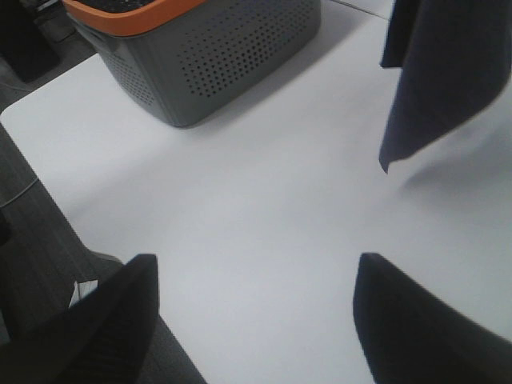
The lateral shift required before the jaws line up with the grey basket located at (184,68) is 7.5 centimeters left.
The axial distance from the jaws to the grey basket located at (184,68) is 37.7 centimeters.
